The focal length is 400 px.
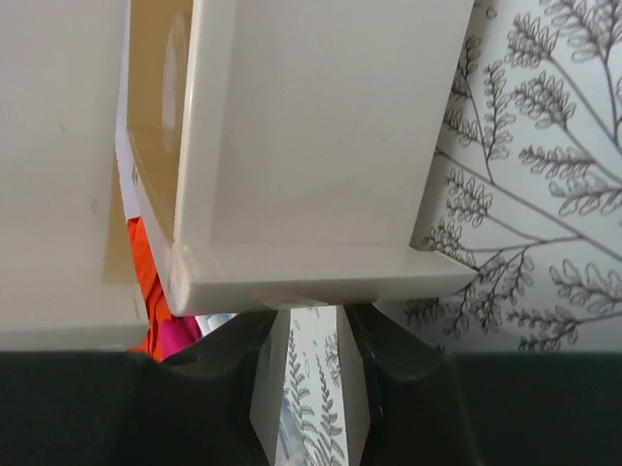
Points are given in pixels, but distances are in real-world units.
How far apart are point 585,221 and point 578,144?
0.056ft

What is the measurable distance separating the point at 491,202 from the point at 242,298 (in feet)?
0.230

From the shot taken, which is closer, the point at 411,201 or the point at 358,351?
the point at 358,351

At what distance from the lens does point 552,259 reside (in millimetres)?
91

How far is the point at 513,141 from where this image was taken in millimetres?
101

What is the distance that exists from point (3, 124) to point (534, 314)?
0.126m

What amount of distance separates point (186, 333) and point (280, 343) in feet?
1.002

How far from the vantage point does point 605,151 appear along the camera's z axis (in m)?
0.082

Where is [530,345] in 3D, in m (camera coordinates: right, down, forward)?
(0.054, 0.028, 0.096)

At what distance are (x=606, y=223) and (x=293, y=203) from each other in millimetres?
69

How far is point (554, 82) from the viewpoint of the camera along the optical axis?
9.2cm

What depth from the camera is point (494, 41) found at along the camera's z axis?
10.6 cm

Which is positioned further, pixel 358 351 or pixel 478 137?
pixel 478 137

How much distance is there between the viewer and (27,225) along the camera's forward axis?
0.290ft

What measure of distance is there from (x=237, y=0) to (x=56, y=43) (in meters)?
0.038

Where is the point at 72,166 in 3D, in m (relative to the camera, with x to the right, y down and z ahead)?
(-0.054, -0.015, 0.090)

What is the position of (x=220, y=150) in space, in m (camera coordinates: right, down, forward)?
(-0.021, -0.019, 0.091)

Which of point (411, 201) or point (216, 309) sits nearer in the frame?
point (216, 309)

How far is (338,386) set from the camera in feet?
0.561

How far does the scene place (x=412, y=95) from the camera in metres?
0.104

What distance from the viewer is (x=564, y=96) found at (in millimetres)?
90
